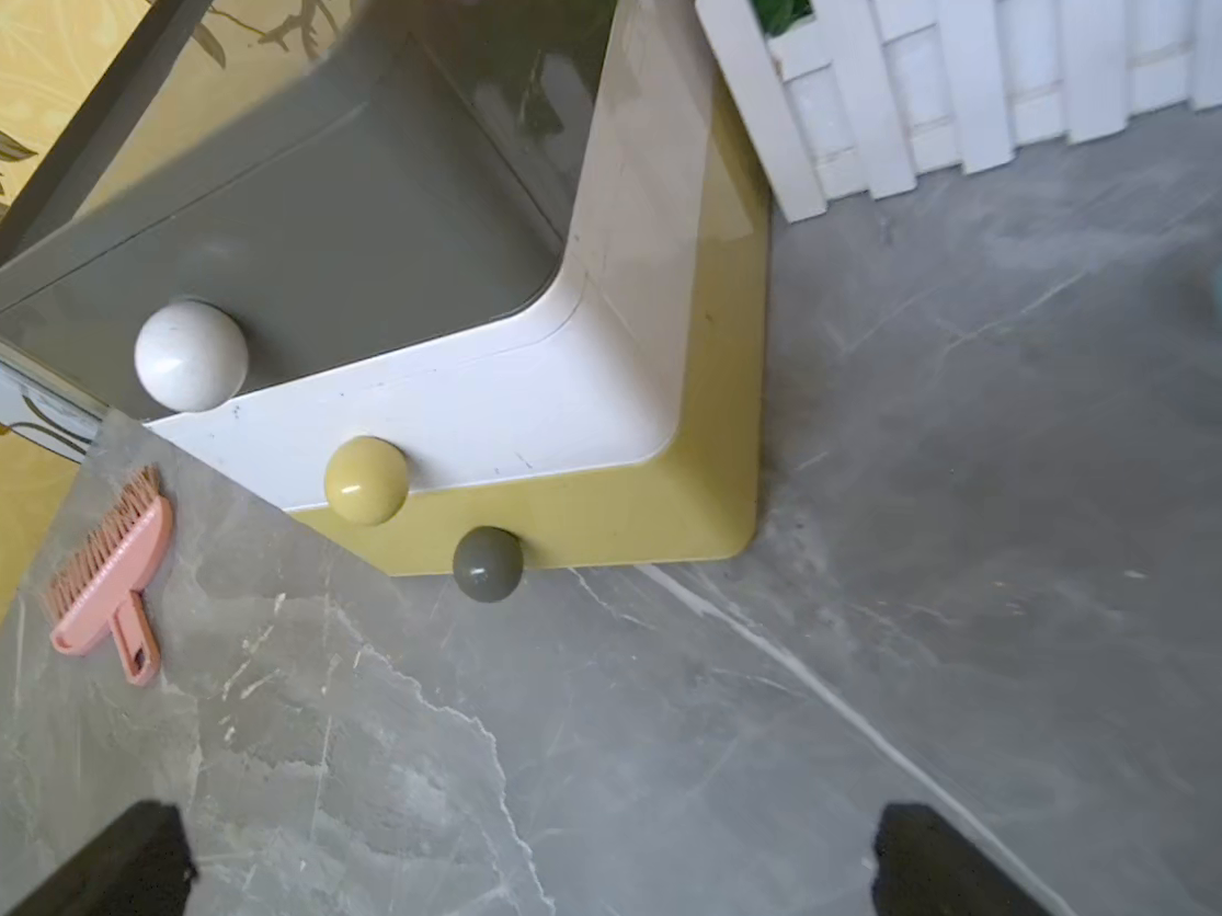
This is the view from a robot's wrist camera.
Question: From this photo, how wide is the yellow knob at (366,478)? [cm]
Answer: The yellow knob at (366,478): about 2.8 cm.

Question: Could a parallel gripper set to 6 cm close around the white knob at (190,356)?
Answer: yes

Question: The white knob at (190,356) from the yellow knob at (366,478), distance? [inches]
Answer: Close to 2.8 in.

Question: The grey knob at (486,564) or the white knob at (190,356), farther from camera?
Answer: The grey knob sits farther back.

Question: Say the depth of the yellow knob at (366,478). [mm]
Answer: Its depth is about 246 mm.

